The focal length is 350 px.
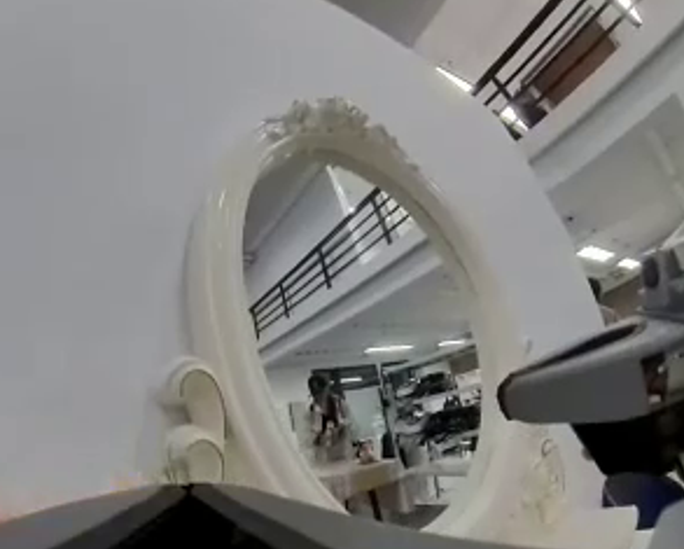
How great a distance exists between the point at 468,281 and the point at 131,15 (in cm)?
83.7

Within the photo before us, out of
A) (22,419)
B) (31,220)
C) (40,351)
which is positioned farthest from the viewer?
(31,220)

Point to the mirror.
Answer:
[372, 363]

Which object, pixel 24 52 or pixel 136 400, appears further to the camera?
pixel 24 52

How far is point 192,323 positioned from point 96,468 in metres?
0.170

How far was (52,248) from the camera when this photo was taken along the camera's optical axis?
0.930 ft

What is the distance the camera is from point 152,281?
13.33 inches

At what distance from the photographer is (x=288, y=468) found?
29.9 cm

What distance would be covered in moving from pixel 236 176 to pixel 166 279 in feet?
0.537

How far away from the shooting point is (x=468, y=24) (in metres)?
4.552

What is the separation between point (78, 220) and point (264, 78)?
49.2 cm

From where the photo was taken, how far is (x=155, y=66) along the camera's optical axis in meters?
0.505

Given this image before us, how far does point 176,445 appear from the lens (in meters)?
0.260

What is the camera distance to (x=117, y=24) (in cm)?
51.5

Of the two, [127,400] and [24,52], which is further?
[24,52]

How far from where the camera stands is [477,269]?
68.2 cm

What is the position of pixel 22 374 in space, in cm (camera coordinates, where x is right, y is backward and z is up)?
(-27.8, -21.8, -9.2)

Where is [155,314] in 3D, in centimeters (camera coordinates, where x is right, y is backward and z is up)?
(-18.8, -32.5, -4.0)
